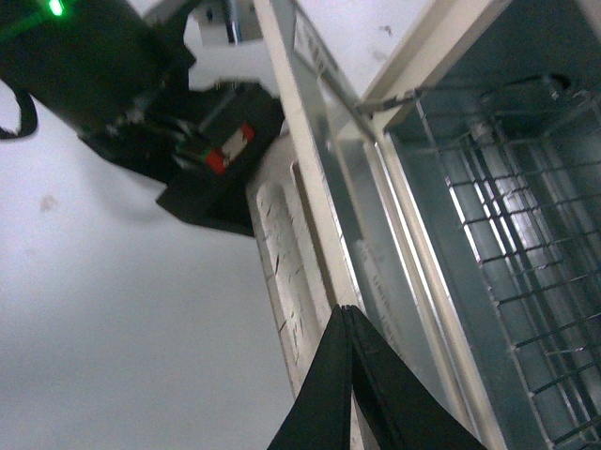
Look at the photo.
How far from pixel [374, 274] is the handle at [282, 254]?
It comes to 33 millimeters.
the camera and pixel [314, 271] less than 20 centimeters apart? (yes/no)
yes
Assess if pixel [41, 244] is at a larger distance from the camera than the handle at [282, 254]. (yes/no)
yes
